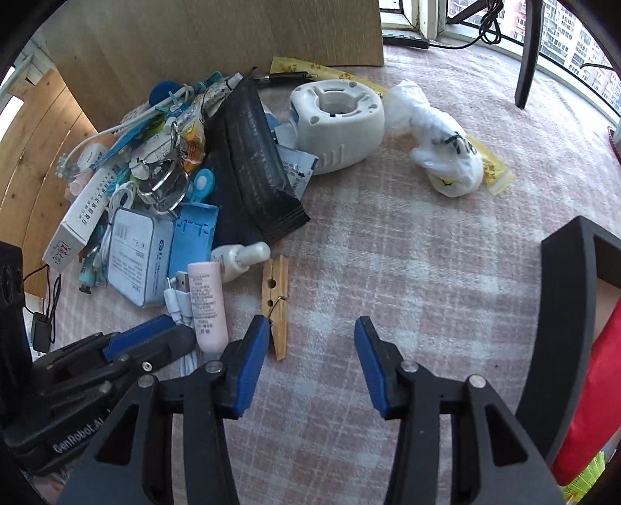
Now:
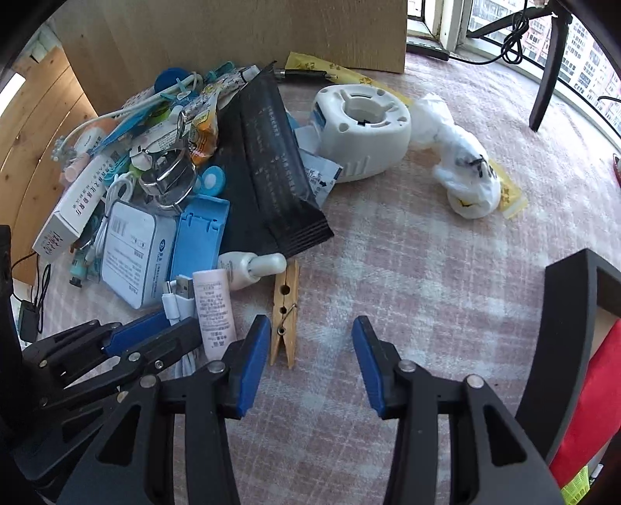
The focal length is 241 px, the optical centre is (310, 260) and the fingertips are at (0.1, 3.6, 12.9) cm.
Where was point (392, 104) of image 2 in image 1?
[364, 94]
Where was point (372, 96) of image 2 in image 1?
[344, 89]
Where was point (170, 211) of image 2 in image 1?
[166, 216]
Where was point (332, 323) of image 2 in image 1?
[319, 308]
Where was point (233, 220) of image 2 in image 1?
[222, 217]
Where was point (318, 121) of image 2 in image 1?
[294, 117]
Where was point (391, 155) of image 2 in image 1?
[365, 143]
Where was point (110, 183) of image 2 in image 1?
[112, 192]
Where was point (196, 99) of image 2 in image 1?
[188, 109]
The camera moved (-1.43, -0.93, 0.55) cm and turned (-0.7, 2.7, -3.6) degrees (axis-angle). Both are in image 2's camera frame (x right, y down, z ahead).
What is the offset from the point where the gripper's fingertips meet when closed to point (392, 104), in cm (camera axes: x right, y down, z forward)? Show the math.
Same point in image 1: (364, 94)
Lens distortion: too large to triangulate
Depth by eye: about 11.1 cm
Right of the camera: about 4.8 cm
Down from the camera: about -9.0 cm
From the fingertips = (right, down, depth) - fingertips = (4.8, -9.0, 11.1) - (0.1, 3.6, 12.9) = (4.7, -12.6, -1.8) cm
Between the fingers? no
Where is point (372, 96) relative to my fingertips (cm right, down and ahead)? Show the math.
Same point in image 1: (344, 89)
Lens distortion: too large to triangulate
Depth by eye: about 11.5 cm
Right of the camera: about 3.7 cm
Down from the camera: about -9.7 cm
From the fingertips = (right, down, depth) - fingertips = (3.7, -9.7, 11.5) - (0.1, 3.6, 12.9) = (3.6, -13.3, -1.4) cm
Between the fingers? no
